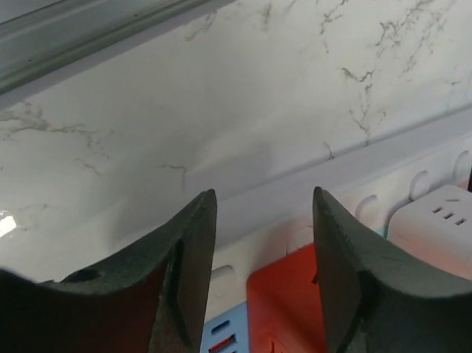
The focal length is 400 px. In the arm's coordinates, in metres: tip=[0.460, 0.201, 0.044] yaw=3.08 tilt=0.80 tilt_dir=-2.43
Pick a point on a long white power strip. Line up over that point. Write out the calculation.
Long white power strip: pixel (266, 220)
Spot straight below the gripper: (222, 165)
Offset right in the picture ~ 0.004 m
Offset up in the picture ~ -0.016 m
Picture right, in the arm's axes = (cos(yaw), sin(yaw)) = (cos(3.08), sin(3.08)) = (-0.998, 0.062)
Picture up, in the arm's axes = (-sin(yaw), cos(yaw)) = (-0.062, -0.998)
Move = offset right * picture right + offset up * picture up = 0.004 * (-0.998, 0.062) + (-0.016) * (-0.062, -0.998) = (-0.003, 0.016) m
New position = tip + move = (0.460, 0.201) + (-0.003, 0.016) = (0.457, 0.217) m
Length of the move = sqrt((-0.003)**2 + 0.016**2) = 0.016 m
Lined up before the move (within 0.02 m)? 0.016 < 0.02, so yes
